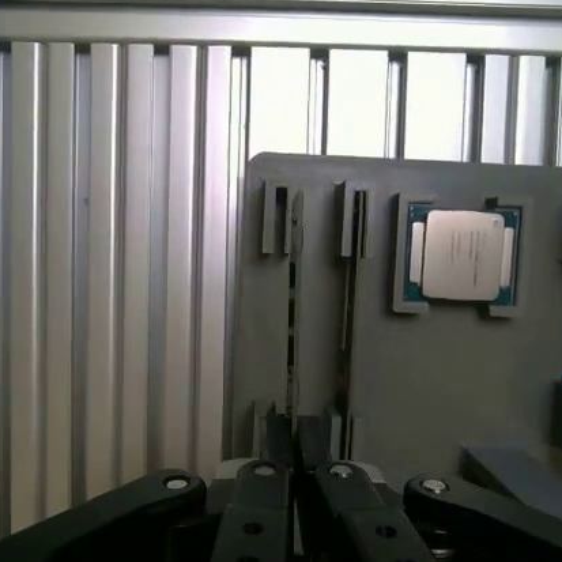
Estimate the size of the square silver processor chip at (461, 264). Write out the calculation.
True size ≈ 4.2 cm
Edges: (459, 299), (465, 211)
Size in the image = sqrt((465 - 459)^2 + (299 - 211)^2) = 88 px
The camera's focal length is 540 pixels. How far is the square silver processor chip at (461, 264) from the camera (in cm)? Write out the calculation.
Distance = focal length * true size / size in the image = 540 * 4.2 / 88 = 25.8 cm
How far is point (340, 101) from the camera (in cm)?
27.1
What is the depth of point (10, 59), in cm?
27.4
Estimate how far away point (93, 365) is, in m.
0.276
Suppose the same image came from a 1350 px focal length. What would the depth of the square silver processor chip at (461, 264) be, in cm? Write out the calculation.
Distance = focal length * true size / size in the image = 1350 * 4.2 / 88 = 64.4 cm
